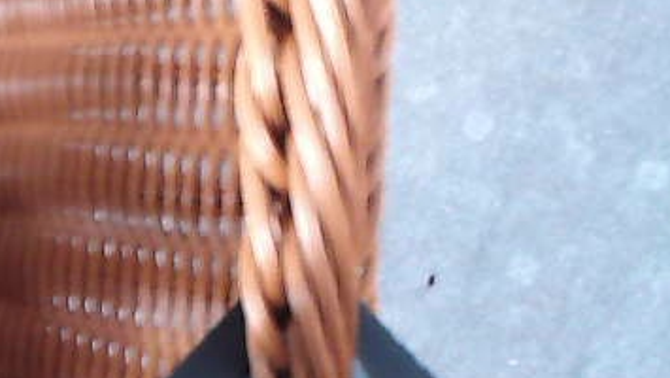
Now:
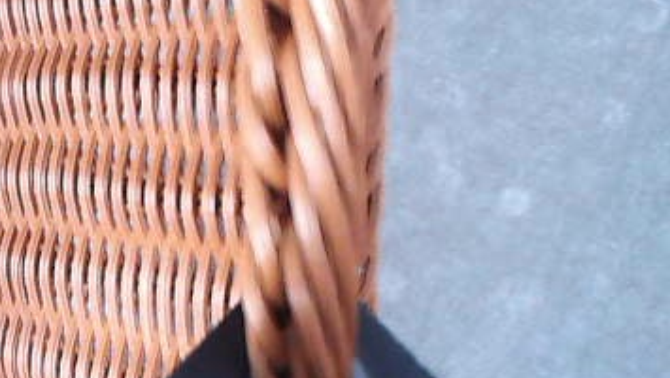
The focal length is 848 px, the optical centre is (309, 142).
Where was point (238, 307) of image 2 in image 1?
moved
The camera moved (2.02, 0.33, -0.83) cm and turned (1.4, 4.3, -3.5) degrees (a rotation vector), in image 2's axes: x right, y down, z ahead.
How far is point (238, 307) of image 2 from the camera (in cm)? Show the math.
In image 1: it moved, so can't triangulate
Depth ≈ 12.3 cm
